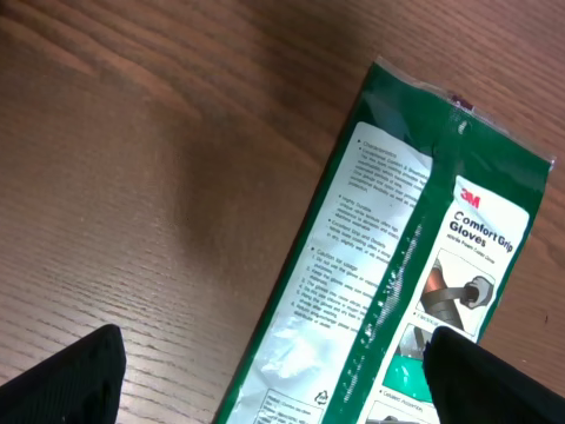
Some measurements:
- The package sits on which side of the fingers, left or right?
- right
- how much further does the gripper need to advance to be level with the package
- ~0.123 metres
